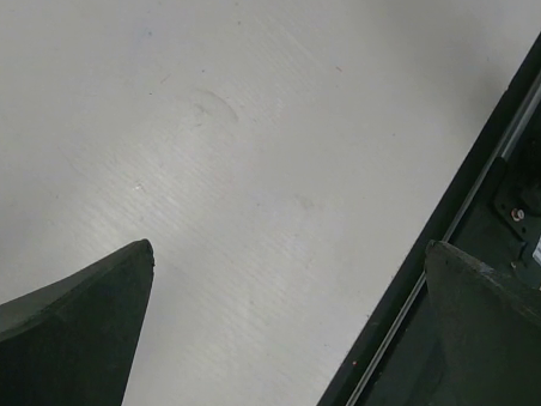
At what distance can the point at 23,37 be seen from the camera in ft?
1.071

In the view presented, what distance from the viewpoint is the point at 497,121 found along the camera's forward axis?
0.518 metres

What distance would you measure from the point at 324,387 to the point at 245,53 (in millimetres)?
289

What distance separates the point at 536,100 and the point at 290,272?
383mm

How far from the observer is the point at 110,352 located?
11.8 centimetres

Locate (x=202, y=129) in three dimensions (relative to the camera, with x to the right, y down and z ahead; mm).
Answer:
(-53, -58, 373)

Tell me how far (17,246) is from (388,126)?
328 mm

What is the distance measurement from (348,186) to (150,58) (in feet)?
0.654

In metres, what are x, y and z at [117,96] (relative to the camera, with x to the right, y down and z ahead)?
(-0.112, -0.078, 0.349)

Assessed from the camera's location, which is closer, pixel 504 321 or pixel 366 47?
pixel 504 321

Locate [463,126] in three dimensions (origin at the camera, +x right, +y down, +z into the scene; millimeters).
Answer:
(208, -82, 493)

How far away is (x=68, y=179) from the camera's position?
0.330 metres

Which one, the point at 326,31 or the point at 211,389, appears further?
the point at 326,31

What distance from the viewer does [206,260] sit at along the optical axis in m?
0.364

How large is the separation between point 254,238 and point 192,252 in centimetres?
5.2

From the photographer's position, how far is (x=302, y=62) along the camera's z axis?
1.368 ft

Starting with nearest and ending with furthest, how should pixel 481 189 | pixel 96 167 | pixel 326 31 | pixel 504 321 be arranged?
pixel 504 321 < pixel 96 167 < pixel 326 31 < pixel 481 189

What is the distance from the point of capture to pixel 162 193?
355mm

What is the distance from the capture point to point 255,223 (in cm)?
38.4

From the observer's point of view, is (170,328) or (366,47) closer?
(170,328)

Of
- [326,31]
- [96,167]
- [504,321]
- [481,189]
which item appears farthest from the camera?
[481,189]

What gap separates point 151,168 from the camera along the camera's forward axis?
0.354 metres

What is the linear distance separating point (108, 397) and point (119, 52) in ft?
0.961
